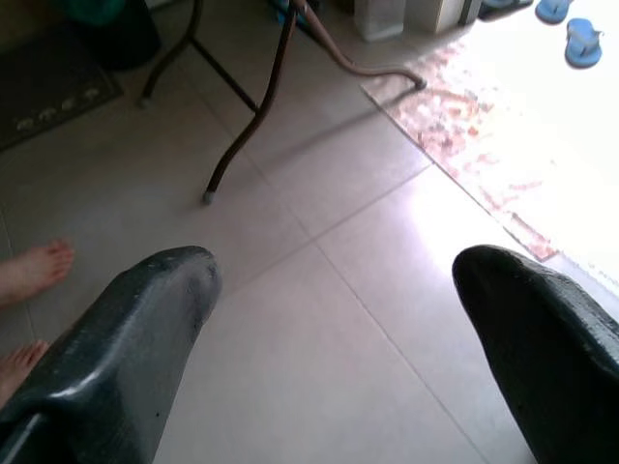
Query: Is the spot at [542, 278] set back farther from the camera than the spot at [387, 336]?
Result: nope
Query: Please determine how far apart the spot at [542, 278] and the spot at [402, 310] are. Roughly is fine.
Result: approx. 722 mm
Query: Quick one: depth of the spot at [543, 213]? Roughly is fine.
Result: approx. 823 mm
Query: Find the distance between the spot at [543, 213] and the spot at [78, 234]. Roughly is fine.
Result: approx. 1036 mm
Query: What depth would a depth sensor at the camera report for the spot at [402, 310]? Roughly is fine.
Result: approx. 764 mm
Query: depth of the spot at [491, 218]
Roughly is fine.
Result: approx. 835 mm
